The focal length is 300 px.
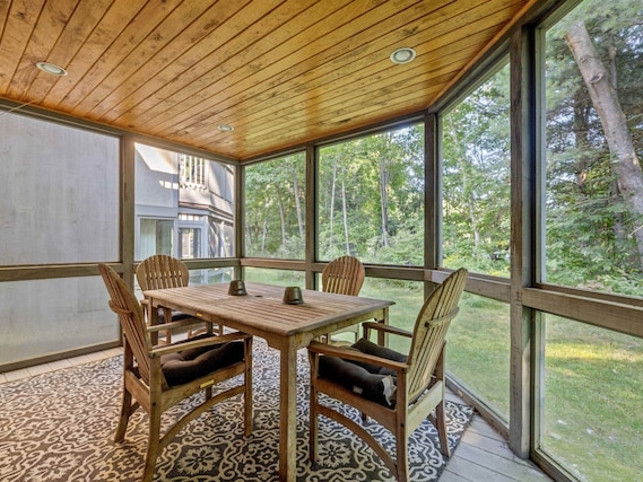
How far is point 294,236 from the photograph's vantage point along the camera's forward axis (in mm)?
4299

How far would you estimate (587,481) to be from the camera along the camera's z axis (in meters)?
1.45

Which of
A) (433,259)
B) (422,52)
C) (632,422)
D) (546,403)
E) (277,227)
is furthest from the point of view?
(277,227)

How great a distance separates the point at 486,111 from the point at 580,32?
2.49 feet

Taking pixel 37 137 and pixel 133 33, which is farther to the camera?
pixel 37 137

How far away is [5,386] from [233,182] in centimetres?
341

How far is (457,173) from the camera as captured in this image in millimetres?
2566

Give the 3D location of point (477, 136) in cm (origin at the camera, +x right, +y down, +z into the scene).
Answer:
(124, -83, 232)

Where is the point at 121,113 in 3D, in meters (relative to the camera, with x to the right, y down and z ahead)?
(-2.08, -1.33, 3.26)

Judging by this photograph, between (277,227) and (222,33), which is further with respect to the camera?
(277,227)

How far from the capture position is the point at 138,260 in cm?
388

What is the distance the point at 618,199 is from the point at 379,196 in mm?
2159

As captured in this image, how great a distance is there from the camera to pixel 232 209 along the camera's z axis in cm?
498

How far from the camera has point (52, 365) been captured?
3.27 metres

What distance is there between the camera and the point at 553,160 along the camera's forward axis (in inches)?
64.5

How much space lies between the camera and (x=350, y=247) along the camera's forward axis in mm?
3642

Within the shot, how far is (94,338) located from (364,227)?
3.40 m

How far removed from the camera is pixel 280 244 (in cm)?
448

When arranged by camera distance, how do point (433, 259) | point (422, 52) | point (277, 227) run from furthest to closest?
point (277, 227), point (433, 259), point (422, 52)

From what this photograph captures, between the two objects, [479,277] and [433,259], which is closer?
[479,277]

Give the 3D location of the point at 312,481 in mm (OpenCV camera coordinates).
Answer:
(-44, 1273, 1601)

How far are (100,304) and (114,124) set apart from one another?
2.09 meters

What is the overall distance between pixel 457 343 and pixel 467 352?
0.12 meters
